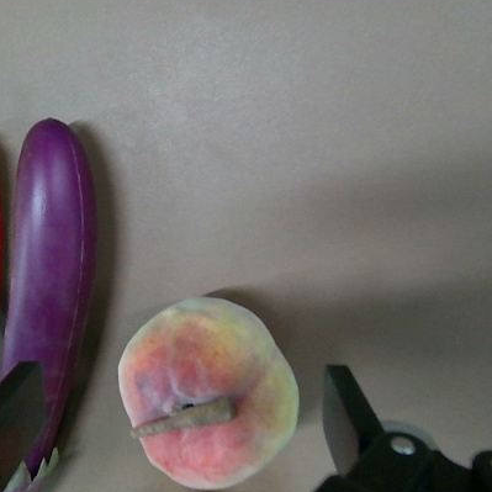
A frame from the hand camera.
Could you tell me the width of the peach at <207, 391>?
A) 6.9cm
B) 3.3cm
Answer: A
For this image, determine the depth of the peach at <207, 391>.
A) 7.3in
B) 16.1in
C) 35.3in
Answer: A
